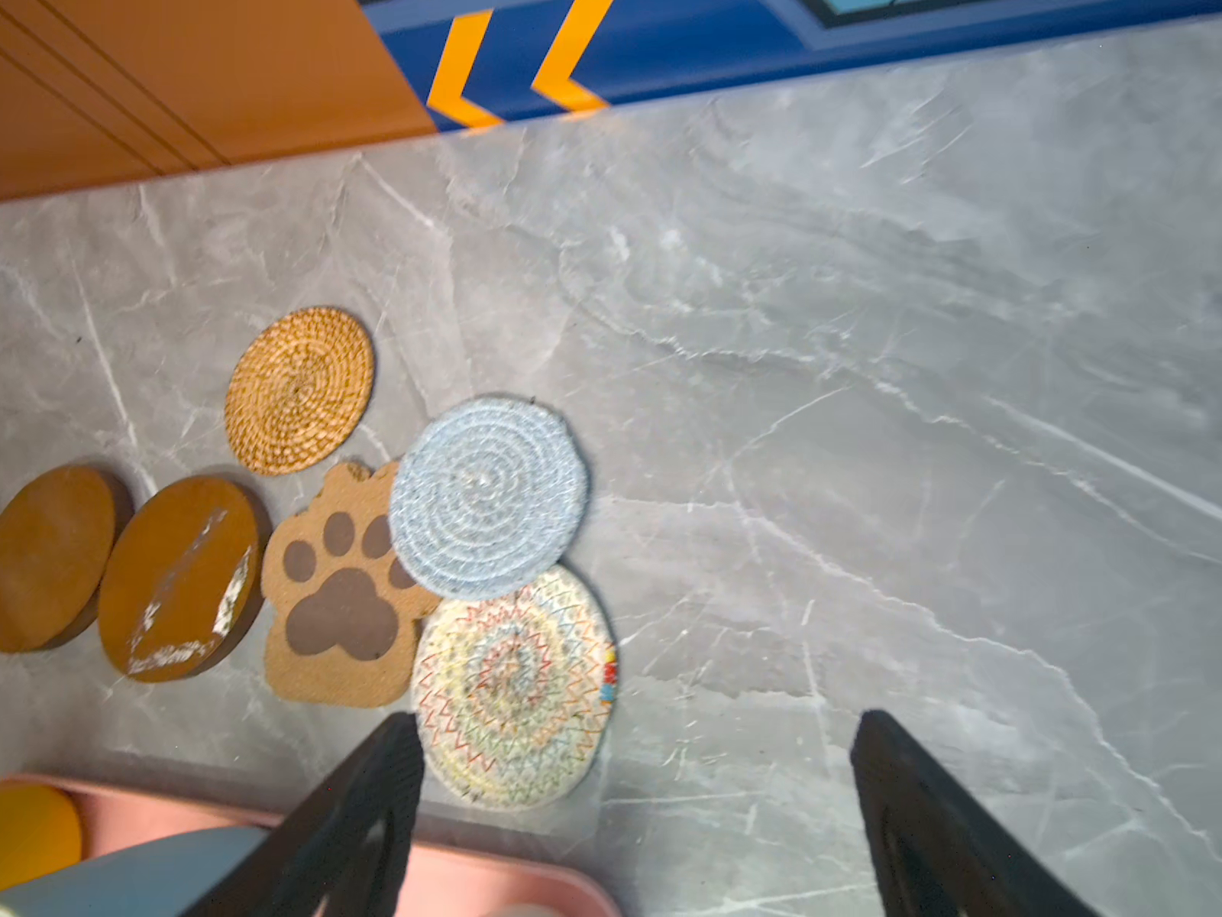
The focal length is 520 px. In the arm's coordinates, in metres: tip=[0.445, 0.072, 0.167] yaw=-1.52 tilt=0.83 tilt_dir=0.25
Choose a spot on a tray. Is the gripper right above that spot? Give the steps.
Tray: pixel (457, 883)
Going straight down, the gripper lands at: (708, 677)
Offset right in the picture ≈ -0.115 m
Offset up in the picture ≈ -0.081 m
Picture right, in the arm's axes = (cos(yaw), sin(yaw)) = (cos(-1.52), sin(-1.52)) = (0.051, -0.999)
Picture up, in the arm's axes = (-sin(yaw), cos(yaw)) = (0.999, 0.051)
Move = offset right × picture right + offset up × picture up = -0.115 × (0.051, -0.999) + (-0.081) × (0.999, 0.051) = (-0.087, 0.111) m
Target = tip + move = (0.445, 0.072) + (-0.087, 0.111) = (0.358, 0.183) m
Length of the move = √((-0.087)² + 0.111²) = 0.141 m
Lined up (within 0.02 m)? 0.141 ≥ 0.02, so no
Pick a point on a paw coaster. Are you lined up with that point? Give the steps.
Paw coaster: pixel (350, 603)
Going straight down, the gripper lands at: (708, 677)
Offset right in the picture ≈ -0.190 m
Offset up in the picture ≈ 0.033 m
Picture right, in the arm's axes = (cos(yaw), sin(yaw)) = (cos(-1.52), sin(-1.52)) = (0.051, -0.999)
Picture up, in the arm's axes = (-sin(yaw), cos(yaw)) = (0.999, 0.051)
Move = offset right × picture right + offset up × picture up = -0.190 × (0.051, -0.999) + 0.033 × (0.999, 0.051) = (0.023, 0.191) m
Target = tip + move = (0.445, 0.072) + (0.023, 0.191) = (0.468, 0.263) m
Length of the move = √(0.023² + 0.191²) = 0.192 m
Lined up (within 0.02 m)? 0.192 ≥ 0.02, so no
